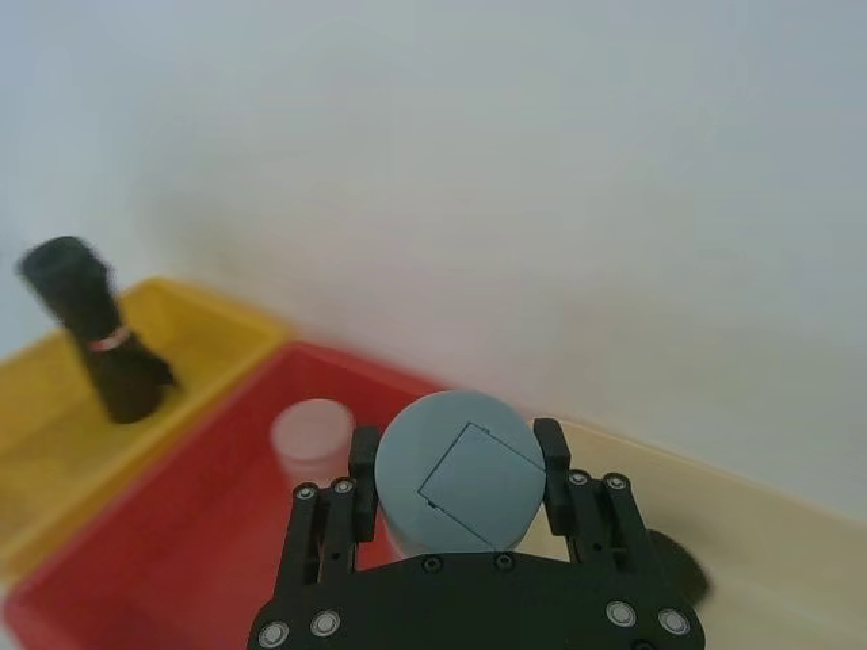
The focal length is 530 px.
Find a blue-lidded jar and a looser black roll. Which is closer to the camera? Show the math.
Blue-lidded jar: pixel (458, 466), depth ≈ 14.3 cm
Looser black roll: pixel (103, 345), depth ≈ 40.0 cm
Depths: 14.3 < 40.0
Closer: blue-lidded jar
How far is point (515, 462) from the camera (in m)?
0.14
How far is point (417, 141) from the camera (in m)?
0.30
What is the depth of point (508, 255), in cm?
31.2
